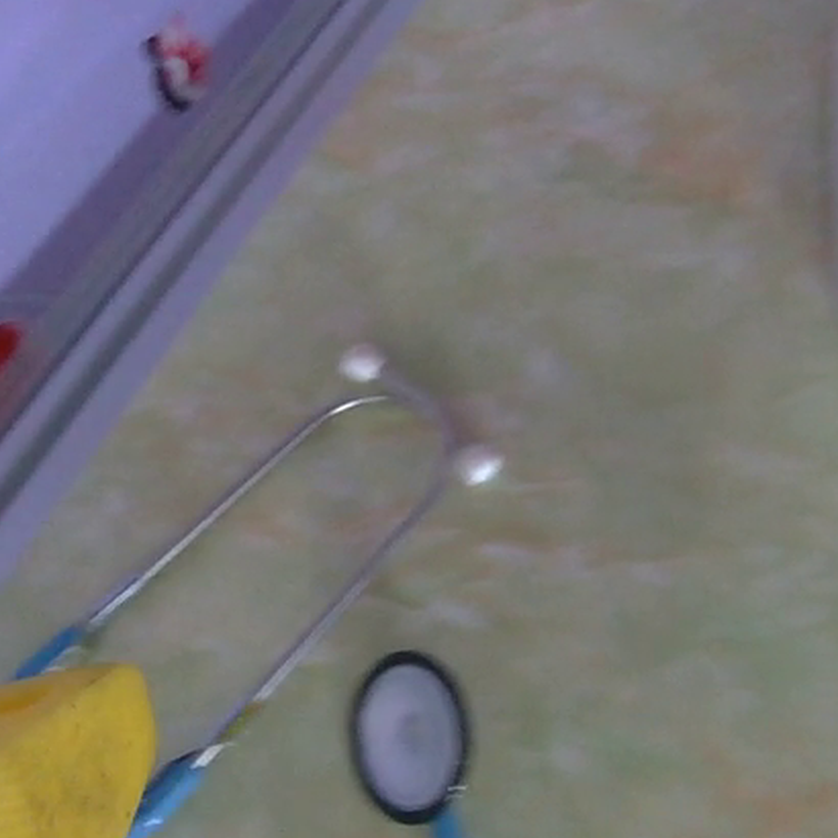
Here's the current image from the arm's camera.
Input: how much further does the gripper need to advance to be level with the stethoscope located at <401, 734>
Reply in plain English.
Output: Moving straight along its axis, the tool tip reaches the level of the stethoscope located at <401, 734> after 3.4 in.
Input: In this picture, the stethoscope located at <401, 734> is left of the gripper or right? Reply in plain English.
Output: For alignment with the stethoscope located at <401, 734>, the direction of travel is left.
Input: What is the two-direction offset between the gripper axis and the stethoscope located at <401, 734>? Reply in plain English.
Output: The sideways and vertical offset from the gripper's axis to the stethoscope located at <401, 734> is 1.7 in left and 4.9 in down.
